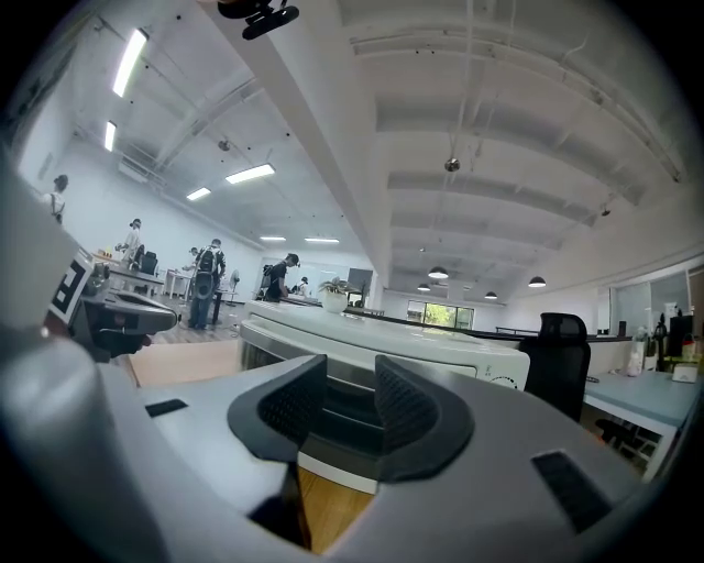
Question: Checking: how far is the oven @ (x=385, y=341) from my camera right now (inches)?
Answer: 6.9

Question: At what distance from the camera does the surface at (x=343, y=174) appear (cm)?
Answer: 137.5

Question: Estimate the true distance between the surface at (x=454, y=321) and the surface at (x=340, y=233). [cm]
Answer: 509.3

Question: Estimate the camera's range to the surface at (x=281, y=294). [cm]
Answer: 269.0

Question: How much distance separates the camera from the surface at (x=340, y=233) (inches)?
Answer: 229.5

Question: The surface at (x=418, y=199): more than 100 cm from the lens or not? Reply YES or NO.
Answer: YES

